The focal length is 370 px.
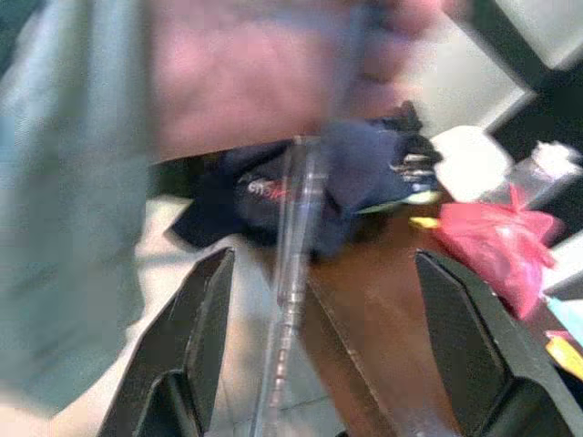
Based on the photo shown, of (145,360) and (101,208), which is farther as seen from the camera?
(101,208)

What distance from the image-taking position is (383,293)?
0.445 meters

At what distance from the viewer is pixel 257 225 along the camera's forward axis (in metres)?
0.387

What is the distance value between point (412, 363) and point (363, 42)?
0.363 metres

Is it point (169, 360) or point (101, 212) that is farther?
point (101, 212)

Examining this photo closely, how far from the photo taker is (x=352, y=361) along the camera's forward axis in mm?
350

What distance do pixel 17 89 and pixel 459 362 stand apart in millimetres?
148

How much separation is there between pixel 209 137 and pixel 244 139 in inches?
0.57

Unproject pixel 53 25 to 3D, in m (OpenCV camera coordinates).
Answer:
(-0.075, -0.059, 0.112)

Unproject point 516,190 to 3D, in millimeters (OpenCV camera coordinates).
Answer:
(413, -43, 674)

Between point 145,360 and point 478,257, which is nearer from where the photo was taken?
point 145,360

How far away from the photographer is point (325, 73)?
0.127m

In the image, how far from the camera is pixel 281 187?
0.389m

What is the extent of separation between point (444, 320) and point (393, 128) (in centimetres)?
48.4

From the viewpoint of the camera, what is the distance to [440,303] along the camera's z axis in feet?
0.307

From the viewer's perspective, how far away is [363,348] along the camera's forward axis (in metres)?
0.364

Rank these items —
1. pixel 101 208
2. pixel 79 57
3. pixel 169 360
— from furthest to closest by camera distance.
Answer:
pixel 101 208, pixel 79 57, pixel 169 360

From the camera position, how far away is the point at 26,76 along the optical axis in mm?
113

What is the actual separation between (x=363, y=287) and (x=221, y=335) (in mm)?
361

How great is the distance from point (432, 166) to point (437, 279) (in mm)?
445

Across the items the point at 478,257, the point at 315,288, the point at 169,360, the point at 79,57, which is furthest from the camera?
the point at 478,257

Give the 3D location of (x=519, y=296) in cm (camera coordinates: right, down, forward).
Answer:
(37.1, 13.6, 59.6)

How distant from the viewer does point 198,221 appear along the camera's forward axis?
0.448 metres
